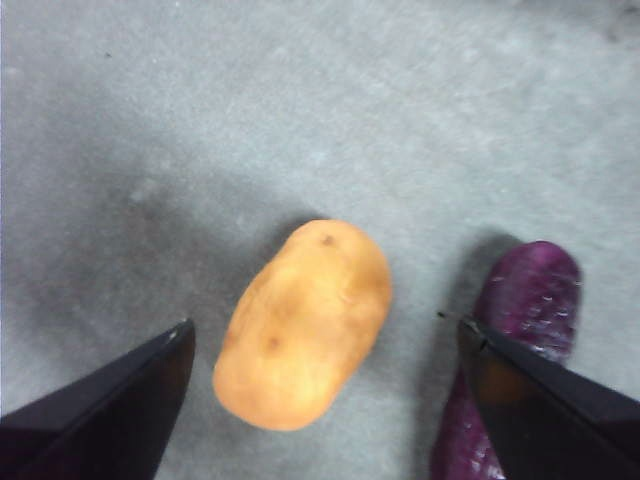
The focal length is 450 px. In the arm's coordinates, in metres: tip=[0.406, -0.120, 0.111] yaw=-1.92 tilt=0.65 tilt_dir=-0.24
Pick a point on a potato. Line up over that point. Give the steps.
Potato: at (305, 325)
Spot straight below the gripper: (338, 343)
Error right in the picture ≈ -0.012 m
Error up in the picture ≈ 0.006 m
Picture right, in the arm's axes = (cos(yaw), sin(yaw)) = (cos(-1.92), sin(-1.92)) = (-0.342, -0.940)
Picture up, in the arm's axes = (-sin(yaw), cos(yaw)) = (0.940, -0.342)
Move = error right × picture right + error up × picture up = -0.012 × (-0.342, -0.940) + 0.006 × (0.940, -0.342) = (0.010, 0.009) m
Target = tip + move = (0.406, -0.120) + (0.010, 0.009) = (0.416, -0.111) m
Distance to move = √(0.010² + 0.009²) = 0.013 m
Lined up already (within 0.02 m)? 0.013 < 0.02, so yes
